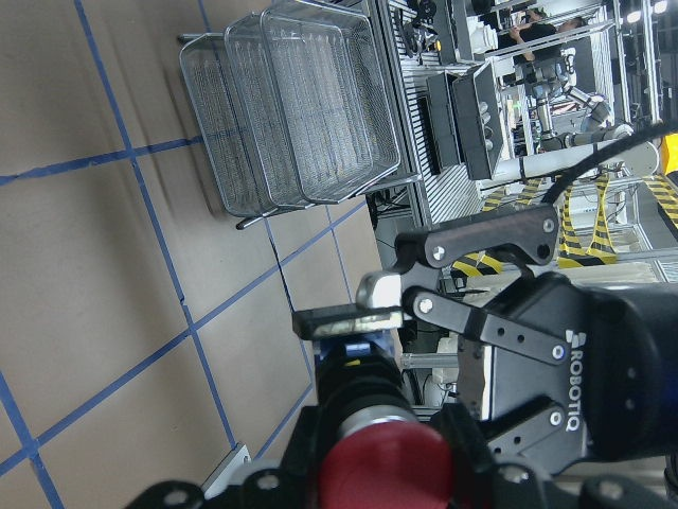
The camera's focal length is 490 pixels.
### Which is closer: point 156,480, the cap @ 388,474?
cap @ 388,474

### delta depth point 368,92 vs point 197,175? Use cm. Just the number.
19.7

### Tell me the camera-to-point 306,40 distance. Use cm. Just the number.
79.8

